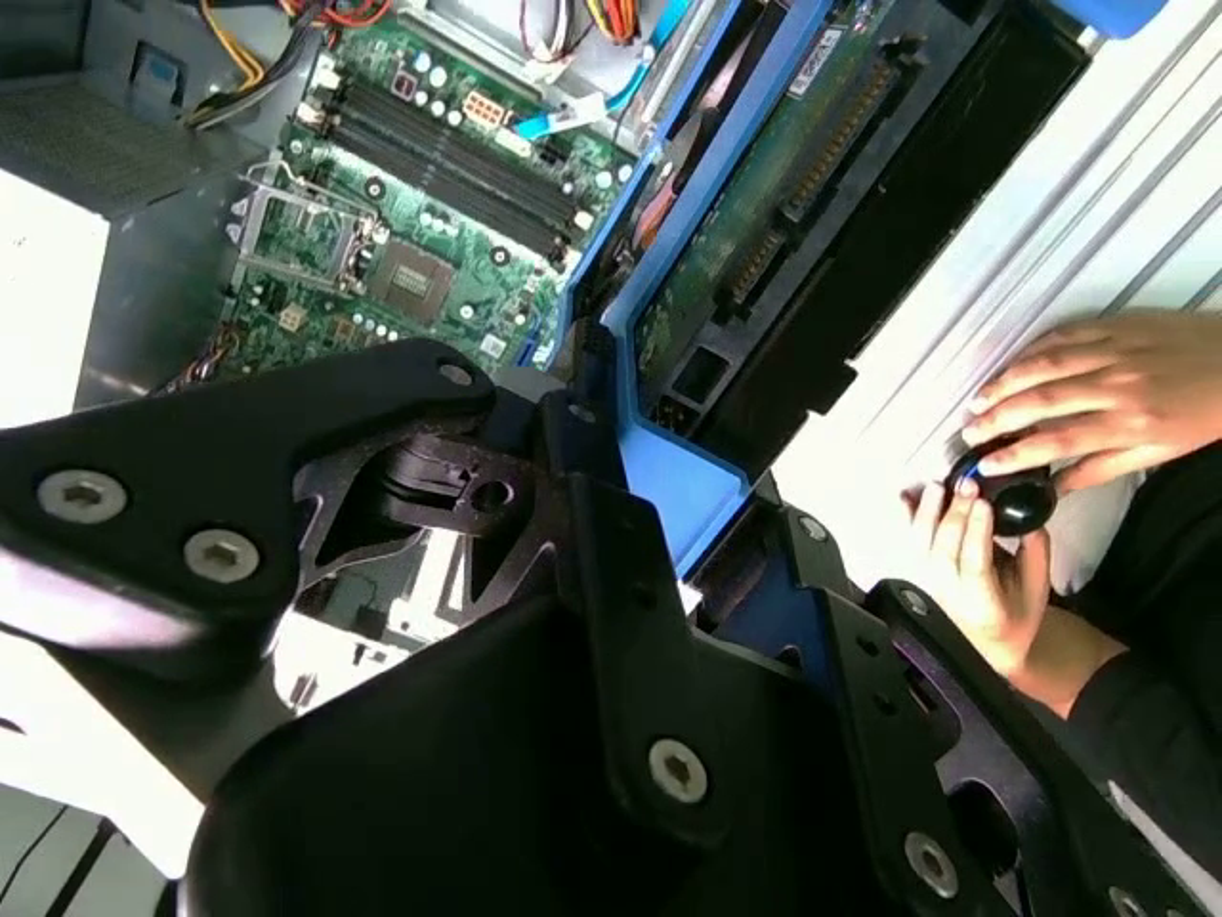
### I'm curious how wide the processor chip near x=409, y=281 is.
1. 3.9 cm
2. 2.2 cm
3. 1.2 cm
1.

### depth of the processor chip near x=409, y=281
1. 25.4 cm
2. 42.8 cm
2.

